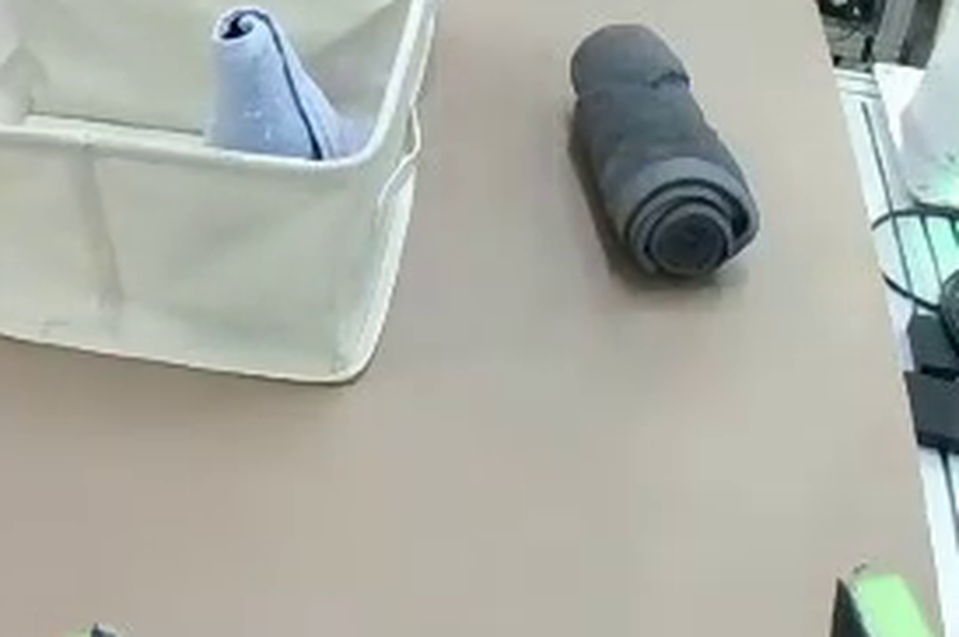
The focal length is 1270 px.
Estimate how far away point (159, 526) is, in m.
0.591
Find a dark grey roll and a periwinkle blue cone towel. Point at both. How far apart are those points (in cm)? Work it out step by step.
Dark grey roll: pixel (673, 190), depth ≈ 70.1 cm
Periwinkle blue cone towel: pixel (274, 110), depth ≈ 59.5 cm
Offset in the image plane ≈ 22.0 cm
Depth offset = 70.1 - 59.5 = 10.6 cm
Distance = sqrt(offset in the image plane^2 + depth offset^2) = sqrt(22.0^2 + 10.6^2) = 24.4 cm
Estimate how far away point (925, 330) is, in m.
0.925
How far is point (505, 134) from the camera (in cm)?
85.5
